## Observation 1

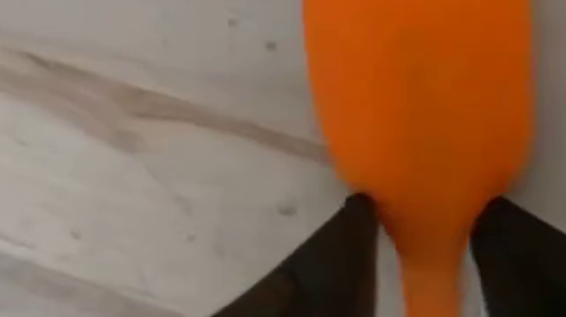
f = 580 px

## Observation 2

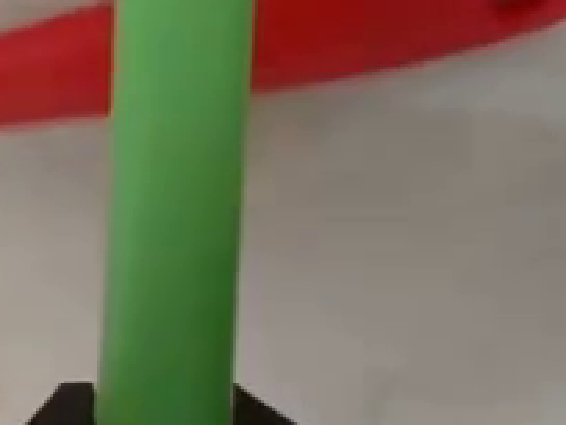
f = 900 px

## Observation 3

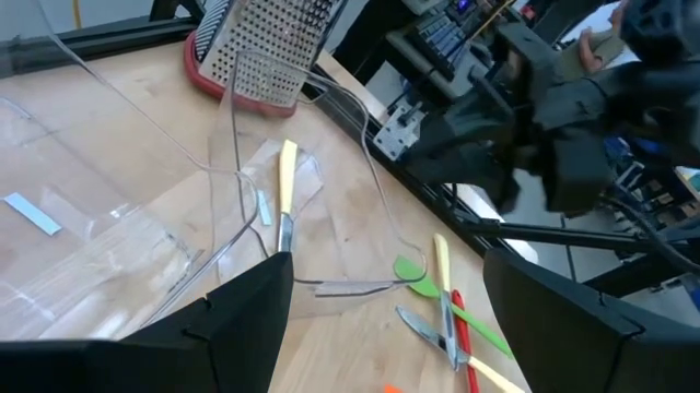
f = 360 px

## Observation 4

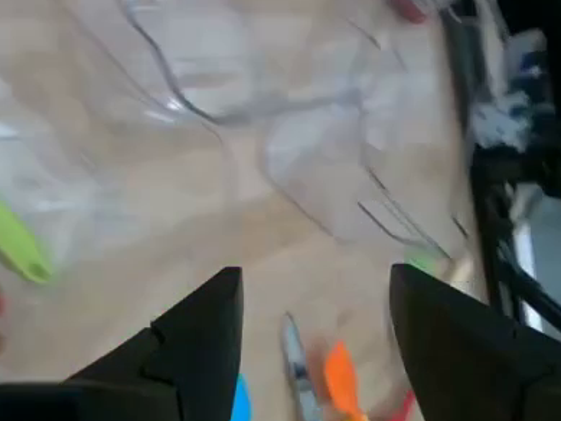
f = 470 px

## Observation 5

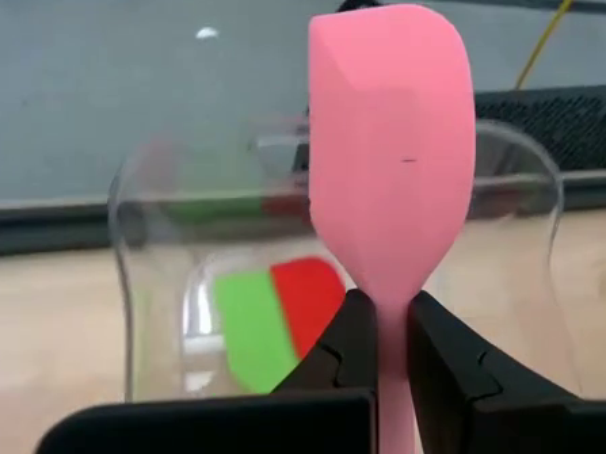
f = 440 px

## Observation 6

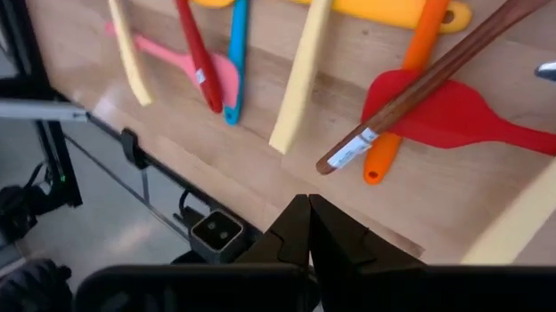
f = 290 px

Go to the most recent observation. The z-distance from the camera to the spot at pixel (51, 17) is 398 millimeters.
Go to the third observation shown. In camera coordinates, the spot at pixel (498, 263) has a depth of 97 millimeters.
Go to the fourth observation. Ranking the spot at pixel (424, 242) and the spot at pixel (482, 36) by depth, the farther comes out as the spot at pixel (482, 36).
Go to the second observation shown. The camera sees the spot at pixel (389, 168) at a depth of 143 millimeters.
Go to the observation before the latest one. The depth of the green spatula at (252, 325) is 212 millimeters.
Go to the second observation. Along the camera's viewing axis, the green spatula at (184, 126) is 83 millimeters out.
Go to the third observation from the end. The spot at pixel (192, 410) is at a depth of 66 millimeters.
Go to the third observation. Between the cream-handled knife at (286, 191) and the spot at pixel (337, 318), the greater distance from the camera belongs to the cream-handled knife at (286, 191).
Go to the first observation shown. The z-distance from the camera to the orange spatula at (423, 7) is 93 millimeters.
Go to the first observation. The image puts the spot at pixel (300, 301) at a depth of 66 millimeters.
